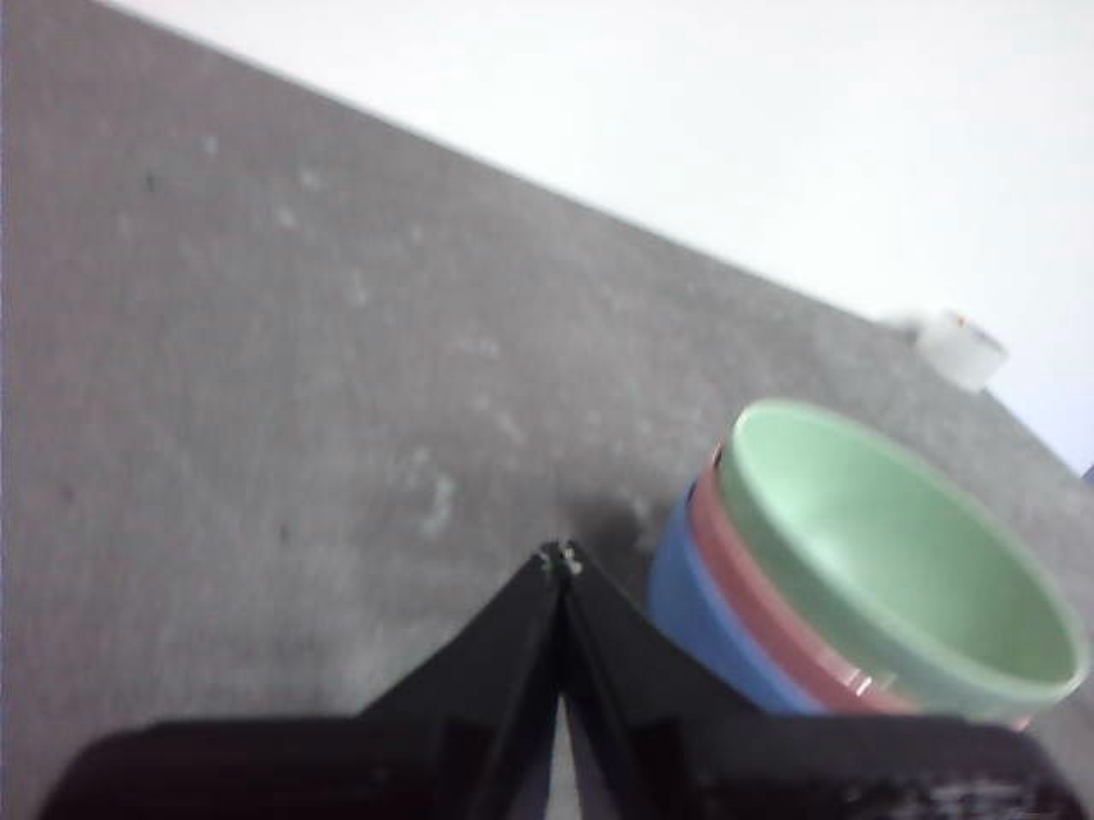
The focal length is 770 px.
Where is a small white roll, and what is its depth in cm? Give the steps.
Position in the image: (958, 347)
Edge pixels: (922, 321), (993, 375)
Size in pixels = sqrt((993 - 922)^2 + (375 - 321)^2) = 89 px
Actual size ≈ 11.9 cm
Distance = focal length * actual size / size in pixels = 770 * 11.9 / 89 = 103.0 cm
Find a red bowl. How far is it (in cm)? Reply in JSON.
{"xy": [759, 600], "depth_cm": 25.1}
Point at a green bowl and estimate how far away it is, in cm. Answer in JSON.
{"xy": [888, 556], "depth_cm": 36.6}
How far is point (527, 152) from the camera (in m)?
0.815
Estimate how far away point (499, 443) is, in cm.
42.6
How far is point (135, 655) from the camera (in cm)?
24.0
